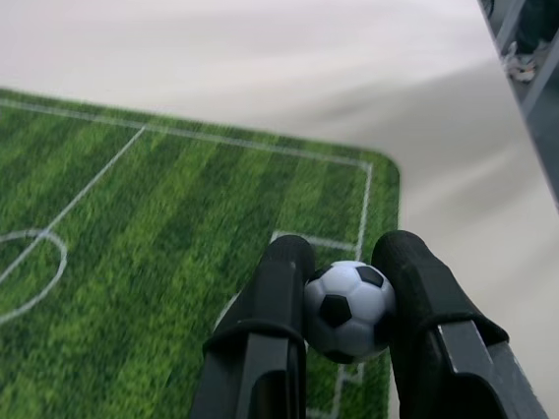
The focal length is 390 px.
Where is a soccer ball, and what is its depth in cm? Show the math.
Position in the image: (347, 308)
Edge pixels: (349, 262), (349, 363)
Span in pixels = 363 - 262 = 101 px
Physical span ≈ 2.1 cm
Depth = focal length * physical span / span in pixels = 390 * 2.1 / 101 = 8.1 cm
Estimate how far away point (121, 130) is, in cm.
18.8
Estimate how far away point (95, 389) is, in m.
0.100
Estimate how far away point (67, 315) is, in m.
0.115
